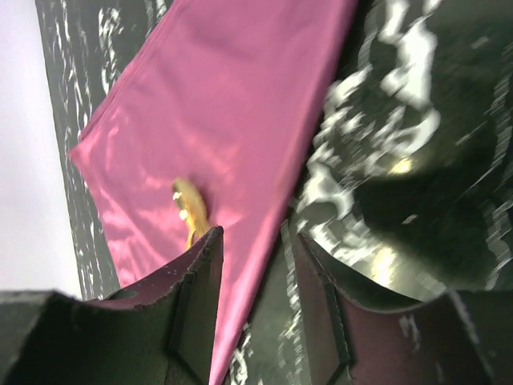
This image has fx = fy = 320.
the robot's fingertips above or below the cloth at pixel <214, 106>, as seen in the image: below
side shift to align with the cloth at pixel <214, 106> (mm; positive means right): -28
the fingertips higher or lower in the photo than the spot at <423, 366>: higher
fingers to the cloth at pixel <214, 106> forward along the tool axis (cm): 10.0
